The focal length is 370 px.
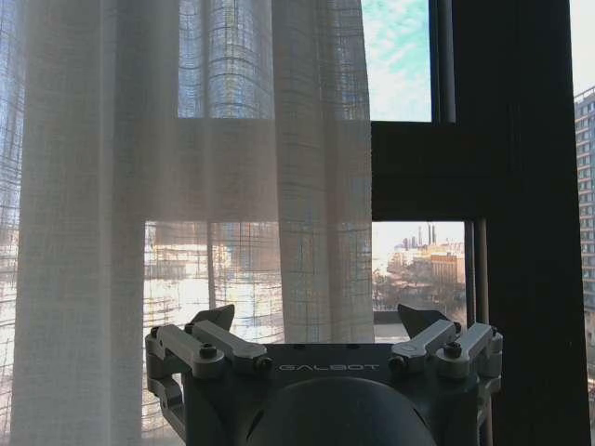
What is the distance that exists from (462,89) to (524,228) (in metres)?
0.200

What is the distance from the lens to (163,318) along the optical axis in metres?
0.387

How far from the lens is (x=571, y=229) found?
0.481 m

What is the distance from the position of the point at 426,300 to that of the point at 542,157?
24.6cm

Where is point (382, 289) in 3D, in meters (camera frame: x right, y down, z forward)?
(0.117, 0.087, 0.516)

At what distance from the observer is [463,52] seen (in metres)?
0.487

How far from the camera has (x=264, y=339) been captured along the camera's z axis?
0.389 meters

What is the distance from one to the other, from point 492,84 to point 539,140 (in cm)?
9.8

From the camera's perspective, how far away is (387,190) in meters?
0.475

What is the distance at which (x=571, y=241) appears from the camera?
48.1 cm

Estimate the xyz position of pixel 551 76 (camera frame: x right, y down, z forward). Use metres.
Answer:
(0.338, -0.202, 0.489)

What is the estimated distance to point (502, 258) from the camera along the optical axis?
0.479 meters

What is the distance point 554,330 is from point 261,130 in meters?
0.450

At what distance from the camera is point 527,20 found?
0.493 m

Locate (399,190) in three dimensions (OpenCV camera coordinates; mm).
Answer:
(130, -49, 476)

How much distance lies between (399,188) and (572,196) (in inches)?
9.11

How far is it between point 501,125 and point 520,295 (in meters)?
0.224

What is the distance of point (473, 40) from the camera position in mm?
487
